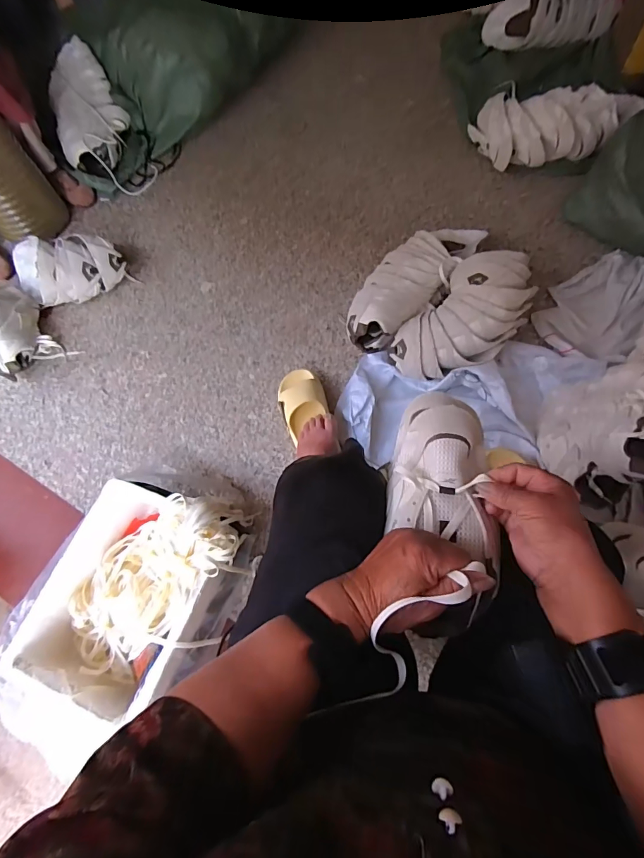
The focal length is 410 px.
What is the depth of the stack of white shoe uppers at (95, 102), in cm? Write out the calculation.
Opposite edges: (78, 37), (107, 166)
Physical span ≈ 39.2 cm
Apparent span = √((107 - 78)² + (166 - 37)²) = 132 px
Depth = focal length · physical span / apparent span = 410 · 39.2 / 132 = 121.8 cm
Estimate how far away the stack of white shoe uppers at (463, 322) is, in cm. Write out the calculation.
Opposite edges: (522, 252), (409, 377)
Physical span ≈ 36.9 cm
Apparent span = √((522 - 409)² + (377 - 252)²) = 169 px
Depth = focal length · physical span / apparent span = 410 · 36.9 / 169 = 89.5 cm
